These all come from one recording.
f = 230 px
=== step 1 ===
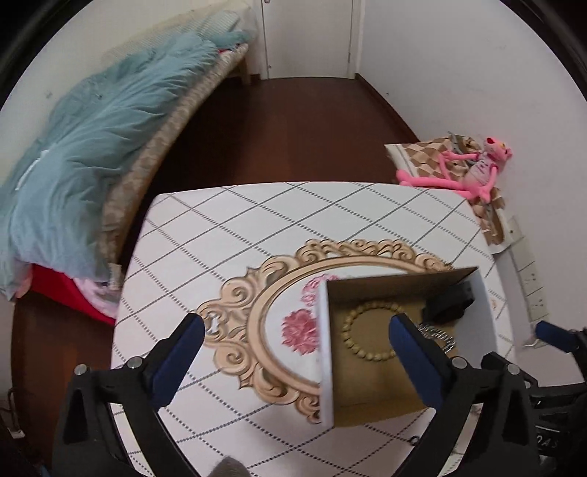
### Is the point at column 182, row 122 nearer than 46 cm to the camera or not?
Nope.

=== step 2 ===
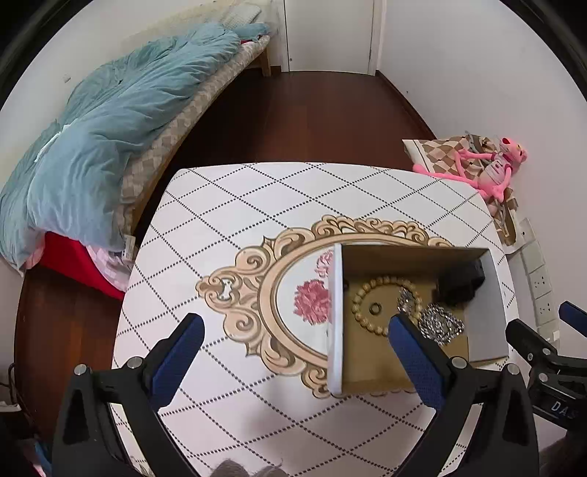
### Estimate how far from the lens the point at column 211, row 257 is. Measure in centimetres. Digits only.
26.5

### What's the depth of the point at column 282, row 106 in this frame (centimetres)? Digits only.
130.0

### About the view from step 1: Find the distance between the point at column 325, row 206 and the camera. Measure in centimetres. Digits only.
31.2

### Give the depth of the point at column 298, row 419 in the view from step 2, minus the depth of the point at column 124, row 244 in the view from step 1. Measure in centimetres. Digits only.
-24.6

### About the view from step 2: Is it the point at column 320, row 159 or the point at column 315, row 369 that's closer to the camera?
point at column 315, row 369

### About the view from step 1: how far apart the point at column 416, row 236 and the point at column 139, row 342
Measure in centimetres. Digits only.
39.5

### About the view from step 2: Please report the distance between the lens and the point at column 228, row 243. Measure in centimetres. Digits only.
27.4

